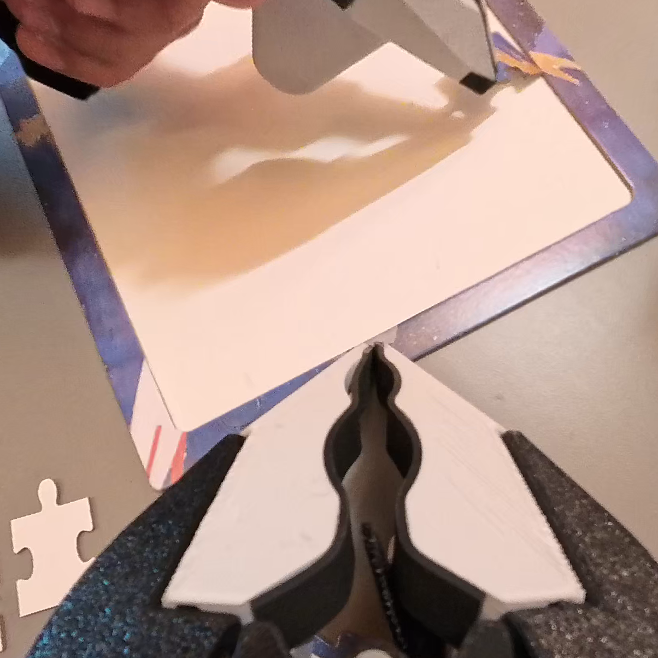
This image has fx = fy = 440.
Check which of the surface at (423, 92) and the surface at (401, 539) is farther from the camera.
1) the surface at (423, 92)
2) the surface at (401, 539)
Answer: 1
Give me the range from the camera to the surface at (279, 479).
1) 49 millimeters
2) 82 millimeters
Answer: 2
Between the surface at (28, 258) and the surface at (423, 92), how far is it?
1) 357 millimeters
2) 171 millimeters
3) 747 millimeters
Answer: 2
